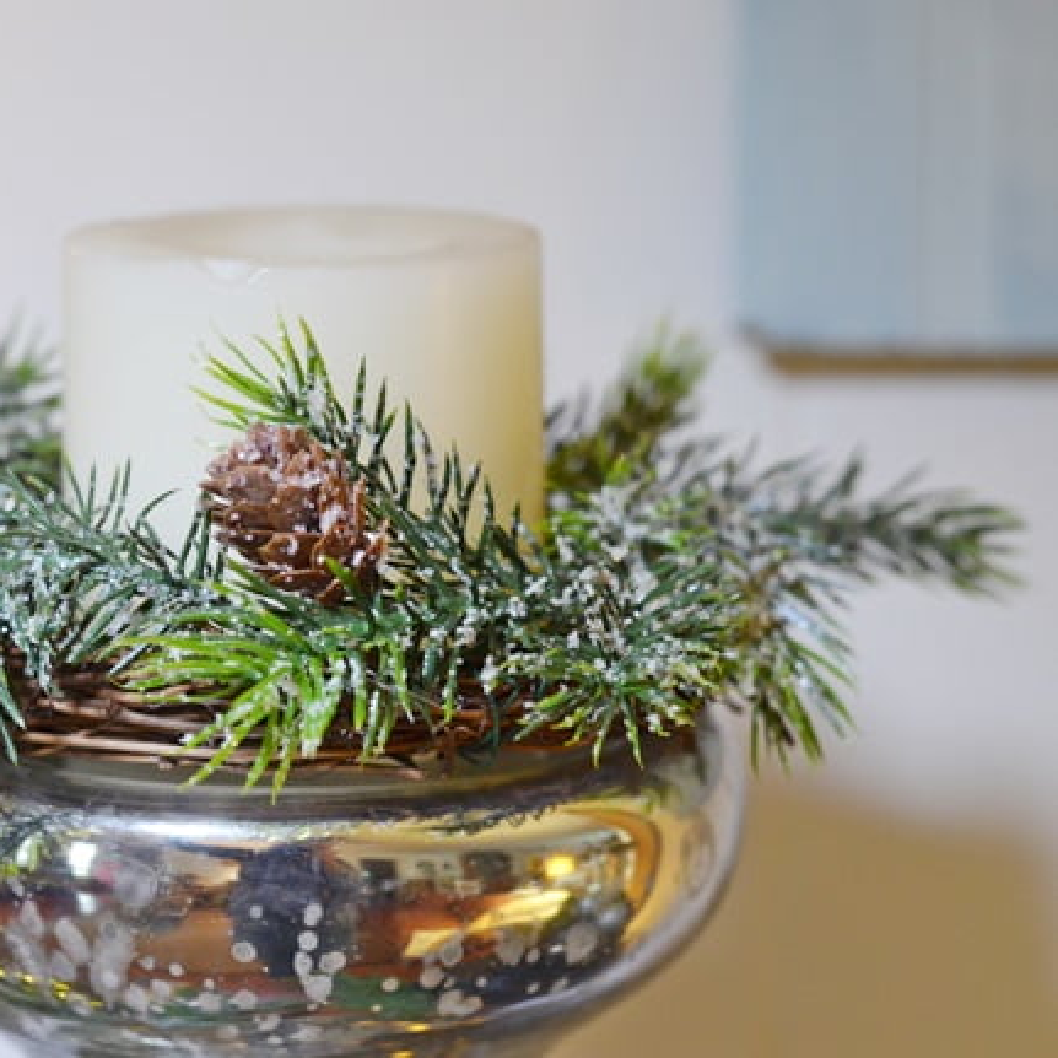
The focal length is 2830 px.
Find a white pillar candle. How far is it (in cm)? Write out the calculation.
Location: (344, 295)
Edge pixels: (65, 339), (541, 325)
Size in the image = sqrt((541 - 65)^2 + (339 - 325)^2) = 476 px
Physical size: about 7.8 cm
Depth = focal length * physical size / size in the image = 2830 * 7.8 / 476 = 46.4 cm
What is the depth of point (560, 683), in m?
0.42
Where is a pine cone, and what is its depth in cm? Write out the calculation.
Location: (293, 511)
Edge pixels: (227, 450), (371, 587)
Size in the image = sqrt((371 - 227)^2 + (587 - 450)^2) = 199 px
Physical size: about 2.9 cm
Depth = focal length * physical size / size in the image = 2830 * 2.9 / 199 = 41.2 cm
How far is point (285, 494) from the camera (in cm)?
41.2
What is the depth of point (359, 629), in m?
0.41
